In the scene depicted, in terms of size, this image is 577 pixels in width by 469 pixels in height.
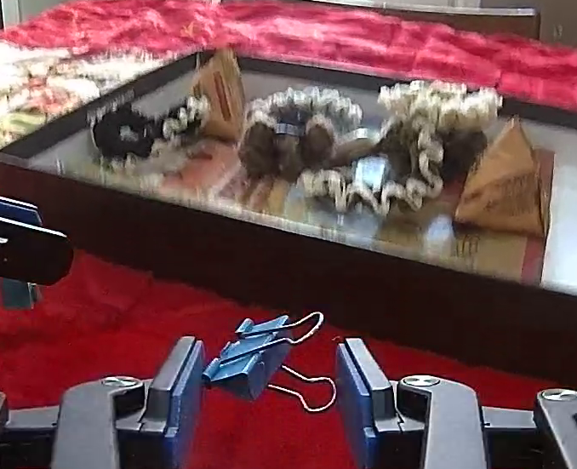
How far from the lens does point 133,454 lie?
9.0 cm

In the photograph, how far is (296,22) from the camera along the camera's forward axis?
673 millimetres

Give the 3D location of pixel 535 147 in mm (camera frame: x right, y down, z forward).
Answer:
(162, -55, 390)

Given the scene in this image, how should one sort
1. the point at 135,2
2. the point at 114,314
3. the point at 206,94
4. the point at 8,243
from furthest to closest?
the point at 135,2 → the point at 206,94 → the point at 114,314 → the point at 8,243

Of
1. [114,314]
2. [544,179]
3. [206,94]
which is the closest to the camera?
[114,314]

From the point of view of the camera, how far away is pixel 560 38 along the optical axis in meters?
1.342

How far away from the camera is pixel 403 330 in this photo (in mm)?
240

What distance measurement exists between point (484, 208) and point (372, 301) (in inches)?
3.67

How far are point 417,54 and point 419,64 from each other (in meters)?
0.020

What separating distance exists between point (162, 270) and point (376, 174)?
0.141m

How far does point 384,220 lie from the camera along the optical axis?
0.316 m

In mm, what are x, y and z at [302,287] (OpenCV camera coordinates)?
(6, 21, 251)

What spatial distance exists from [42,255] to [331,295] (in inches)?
4.32

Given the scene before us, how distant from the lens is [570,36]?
1.329m

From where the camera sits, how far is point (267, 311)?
26.3 centimetres

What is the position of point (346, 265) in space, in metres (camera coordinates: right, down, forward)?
(0.022, 0.011, 0.237)

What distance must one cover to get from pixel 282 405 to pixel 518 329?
0.293ft

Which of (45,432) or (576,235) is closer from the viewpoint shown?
(45,432)

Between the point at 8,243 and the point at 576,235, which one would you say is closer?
the point at 8,243

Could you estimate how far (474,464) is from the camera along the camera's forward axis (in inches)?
2.87

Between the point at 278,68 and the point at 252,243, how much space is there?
23.1 cm

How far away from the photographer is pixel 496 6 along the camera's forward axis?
1.367 meters

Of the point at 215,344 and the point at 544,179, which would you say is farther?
the point at 544,179
